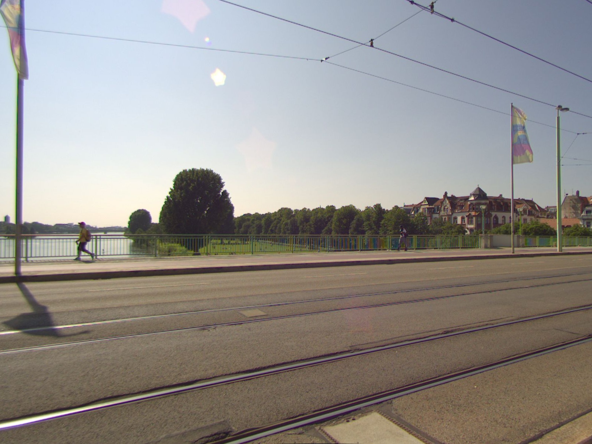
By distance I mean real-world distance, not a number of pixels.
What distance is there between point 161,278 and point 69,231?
812 cm

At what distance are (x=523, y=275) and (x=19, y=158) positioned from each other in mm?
16257

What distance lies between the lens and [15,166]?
39.9 ft

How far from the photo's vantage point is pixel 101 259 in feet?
50.3

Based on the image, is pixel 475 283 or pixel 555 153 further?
pixel 555 153

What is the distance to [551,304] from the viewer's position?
6555 millimetres

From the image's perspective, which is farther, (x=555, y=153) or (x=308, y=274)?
(x=555, y=153)

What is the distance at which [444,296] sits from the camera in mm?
7369

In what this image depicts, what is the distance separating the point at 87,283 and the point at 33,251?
26.5 ft

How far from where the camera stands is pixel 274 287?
922cm

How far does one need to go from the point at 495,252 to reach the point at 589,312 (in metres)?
18.3

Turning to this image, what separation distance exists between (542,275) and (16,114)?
1711 cm

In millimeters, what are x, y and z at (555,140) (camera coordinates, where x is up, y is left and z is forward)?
(6004, -20048, 26850)

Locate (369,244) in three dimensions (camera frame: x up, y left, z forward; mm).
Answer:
(-1427, -5014, 24321)

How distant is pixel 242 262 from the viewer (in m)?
14.9

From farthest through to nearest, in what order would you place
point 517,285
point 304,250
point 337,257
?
point 304,250
point 337,257
point 517,285

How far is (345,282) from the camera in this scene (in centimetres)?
906

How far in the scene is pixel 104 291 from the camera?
8883 mm

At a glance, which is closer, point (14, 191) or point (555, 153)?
point (14, 191)

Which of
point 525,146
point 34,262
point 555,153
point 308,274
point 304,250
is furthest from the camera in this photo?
point 555,153

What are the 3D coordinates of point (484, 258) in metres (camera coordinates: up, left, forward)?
(-1.90, -10.31, 19.29)

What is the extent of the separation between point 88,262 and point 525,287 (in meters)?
14.6

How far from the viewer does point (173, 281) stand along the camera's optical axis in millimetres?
10565
